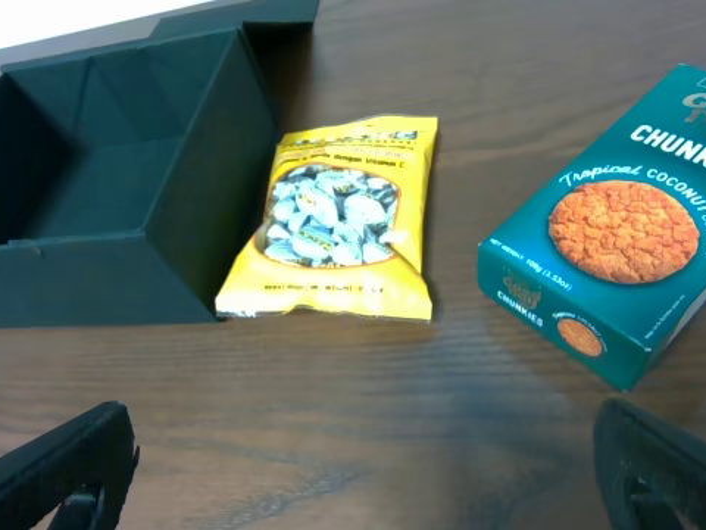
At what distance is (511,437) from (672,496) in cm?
13.3

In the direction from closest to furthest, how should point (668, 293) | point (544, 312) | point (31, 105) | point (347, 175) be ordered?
point (668, 293)
point (544, 312)
point (347, 175)
point (31, 105)

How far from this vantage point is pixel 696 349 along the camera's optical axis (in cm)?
20.3

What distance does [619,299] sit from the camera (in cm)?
18.1

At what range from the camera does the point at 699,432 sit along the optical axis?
0.184m

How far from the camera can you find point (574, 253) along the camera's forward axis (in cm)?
19.6

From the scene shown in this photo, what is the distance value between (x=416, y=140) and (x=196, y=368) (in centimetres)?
19.0

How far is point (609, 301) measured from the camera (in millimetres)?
181

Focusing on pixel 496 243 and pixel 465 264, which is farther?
pixel 465 264

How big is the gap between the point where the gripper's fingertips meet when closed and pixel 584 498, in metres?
0.133

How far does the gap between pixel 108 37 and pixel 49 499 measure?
63.5 centimetres

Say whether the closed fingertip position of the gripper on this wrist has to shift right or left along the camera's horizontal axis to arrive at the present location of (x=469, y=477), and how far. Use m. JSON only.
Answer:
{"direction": "right", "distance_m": 0.047}

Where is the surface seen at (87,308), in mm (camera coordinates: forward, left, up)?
(268, 149, -24)

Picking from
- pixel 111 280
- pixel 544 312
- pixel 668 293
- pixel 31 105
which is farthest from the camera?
pixel 31 105

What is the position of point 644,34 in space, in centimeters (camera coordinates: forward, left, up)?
(34.3, -21.3, 16.8)

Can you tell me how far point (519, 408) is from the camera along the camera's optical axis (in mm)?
205

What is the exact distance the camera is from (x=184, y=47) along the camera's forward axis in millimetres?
326

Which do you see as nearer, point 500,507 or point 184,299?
point 500,507

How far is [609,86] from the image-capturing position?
317 mm

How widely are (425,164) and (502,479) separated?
180 millimetres

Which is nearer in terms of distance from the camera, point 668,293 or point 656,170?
point 668,293

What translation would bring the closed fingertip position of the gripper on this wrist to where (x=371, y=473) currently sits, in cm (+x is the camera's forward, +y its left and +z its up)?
(10.8, -0.7, -5.4)

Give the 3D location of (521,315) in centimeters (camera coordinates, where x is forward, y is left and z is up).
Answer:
(22.2, -7.9, -2.4)

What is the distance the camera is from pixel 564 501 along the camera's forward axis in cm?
18.1

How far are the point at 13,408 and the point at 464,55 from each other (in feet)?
1.271

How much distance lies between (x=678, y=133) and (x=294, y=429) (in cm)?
22.8

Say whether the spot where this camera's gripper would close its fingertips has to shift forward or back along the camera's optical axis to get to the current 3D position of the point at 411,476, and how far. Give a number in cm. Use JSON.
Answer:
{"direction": "forward", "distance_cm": 10.3}
